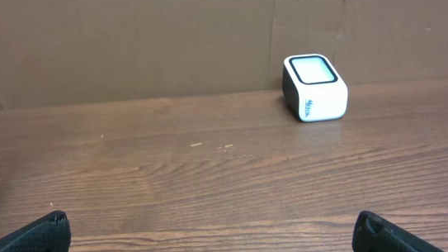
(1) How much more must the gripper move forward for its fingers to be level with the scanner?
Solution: 0.379 metres.
